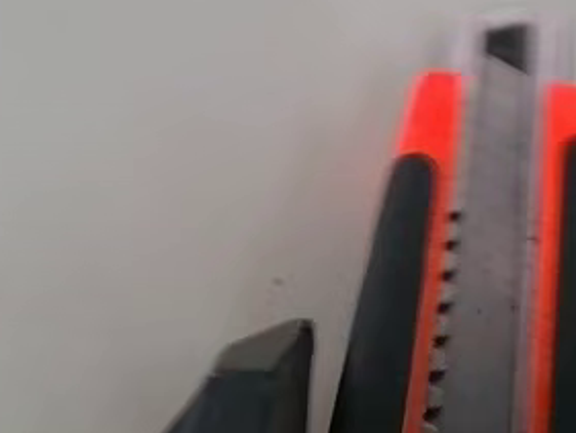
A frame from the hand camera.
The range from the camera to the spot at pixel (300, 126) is 12.0 cm.
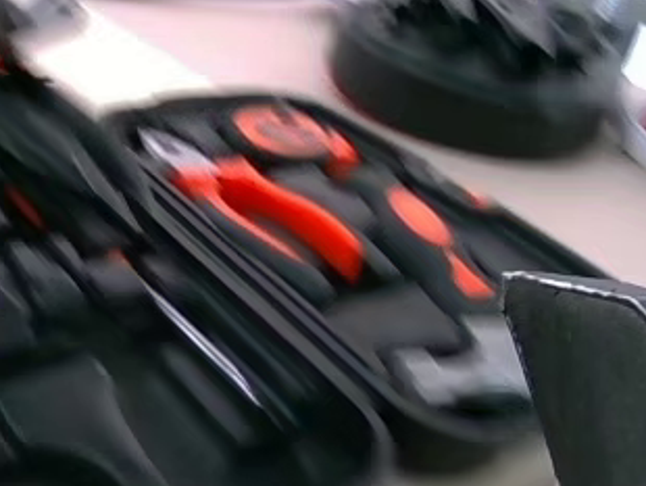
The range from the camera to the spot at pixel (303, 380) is 26.0 cm.
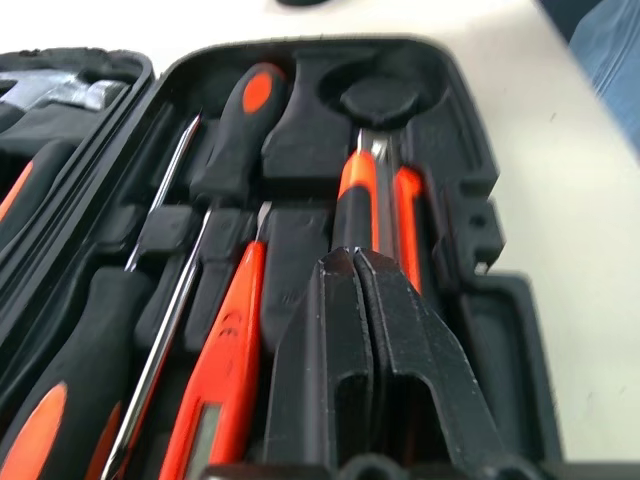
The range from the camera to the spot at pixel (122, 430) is 10.4 cm.
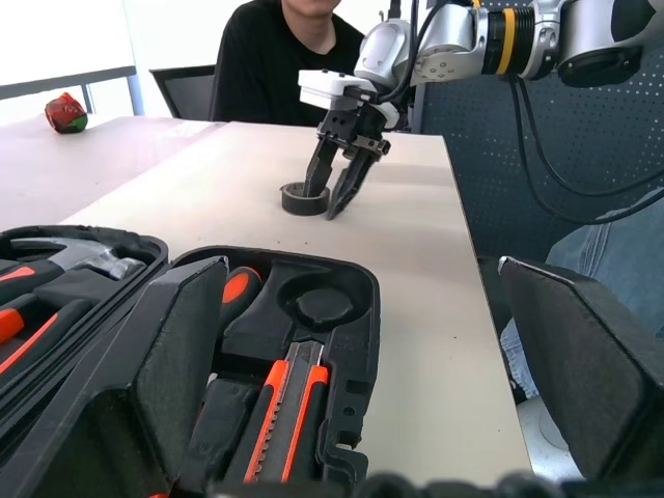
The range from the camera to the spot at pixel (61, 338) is 21.4 cm.
